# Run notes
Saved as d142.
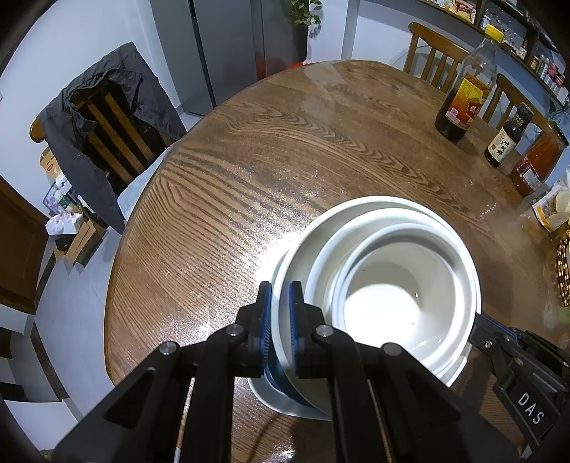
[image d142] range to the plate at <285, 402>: 5 inches
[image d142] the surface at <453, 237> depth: 4 inches
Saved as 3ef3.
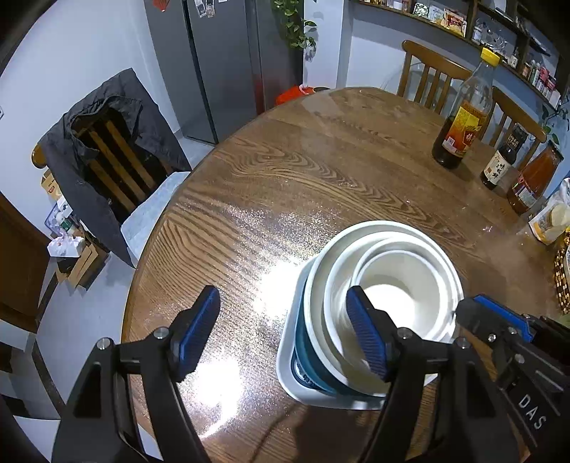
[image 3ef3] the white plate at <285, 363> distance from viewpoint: 6 inches
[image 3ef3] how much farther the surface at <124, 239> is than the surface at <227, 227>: 15 inches
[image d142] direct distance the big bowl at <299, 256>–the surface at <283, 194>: 5 inches
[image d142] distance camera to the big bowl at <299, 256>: 5 inches
